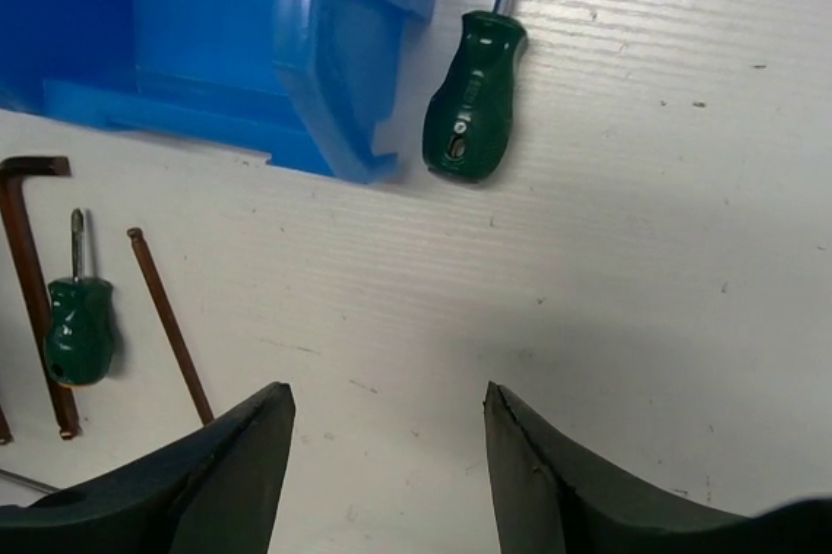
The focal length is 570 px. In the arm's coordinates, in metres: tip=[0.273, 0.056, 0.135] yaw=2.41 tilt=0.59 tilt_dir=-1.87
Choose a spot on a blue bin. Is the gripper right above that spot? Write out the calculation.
Blue bin: at (277, 65)
Where the gripper would land: (474, 277)
Offset right in the image: about -0.032 m
Offset up in the image: about 0.080 m
Image right, in the arm's axes = (cos(yaw), sin(yaw)) = (cos(2.41), sin(2.41)) = (-0.744, 0.668)
Image up, in the arm's axes = (-sin(yaw), cos(yaw)) = (-0.668, -0.744)
Move = offset right * image right + offset up * image up = -0.032 * (-0.744, 0.668) + 0.080 * (-0.668, -0.744) = (-0.030, -0.081) m
Goal = tip + move = (0.273, 0.056) + (-0.030, -0.081) = (0.243, -0.025) m
Distance to move = sqrt((-0.030)^2 + (-0.081)^2) = 0.086 m
Lined up (within 0.02 m)? 0.086 >= 0.02, so no
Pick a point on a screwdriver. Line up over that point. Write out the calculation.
Screwdriver: at (79, 339)
Where the gripper would land: (474, 277)
Offset right in the image: about -0.209 m
Offset up in the image: about -0.044 m
Image right, in the arm's axes = (cos(yaw), sin(yaw)) = (cos(2.41), sin(2.41)) = (-0.744, 0.668)
Image up, in the arm's axes = (-sin(yaw), cos(yaw)) = (-0.668, -0.744)
Move = offset right * image right + offset up * image up = -0.209 * (-0.744, 0.668) + (-0.044) * (-0.668, -0.744) = (0.185, -0.107) m
Goal = tip + move = (0.273, 0.056) + (0.185, -0.107) = (0.458, -0.051) m
Distance to move = sqrt(0.185^2 + (-0.107)^2) = 0.214 m
Already lined up (within 0.02 m)? 0.214 >= 0.02, so no
